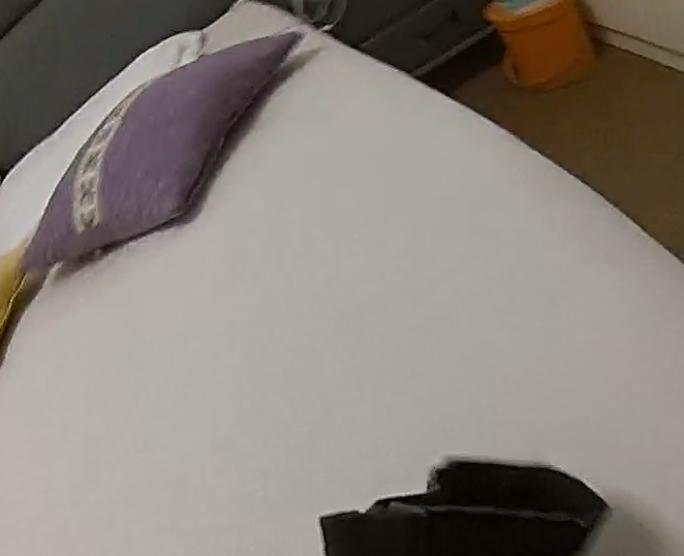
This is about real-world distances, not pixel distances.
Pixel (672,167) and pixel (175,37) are one hundred eleven centimetres apart.
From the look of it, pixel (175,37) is one hundred forty-one centimetres from the camera.
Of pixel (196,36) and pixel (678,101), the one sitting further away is pixel (196,36).
